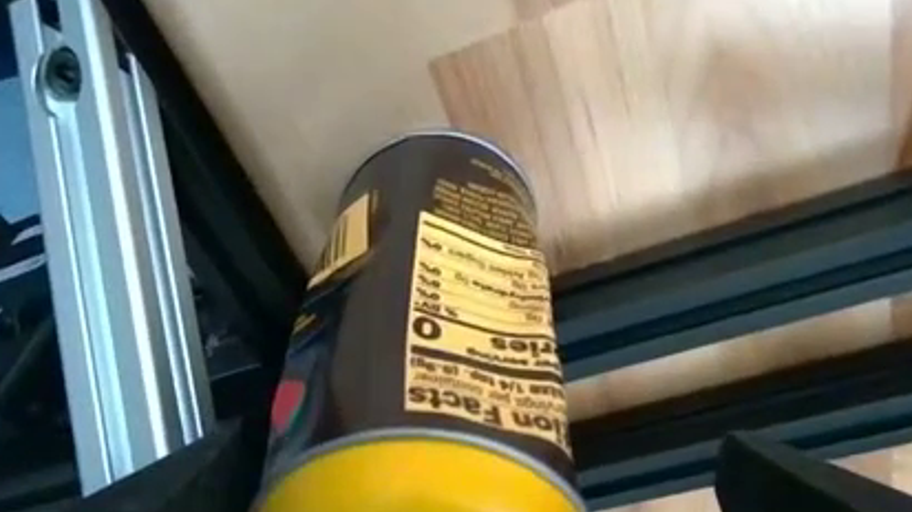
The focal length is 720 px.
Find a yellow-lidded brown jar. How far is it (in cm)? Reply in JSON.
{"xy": [425, 451], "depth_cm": 9.4}
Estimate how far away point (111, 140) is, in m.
0.138
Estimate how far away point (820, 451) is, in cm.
22.1
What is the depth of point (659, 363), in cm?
21.5
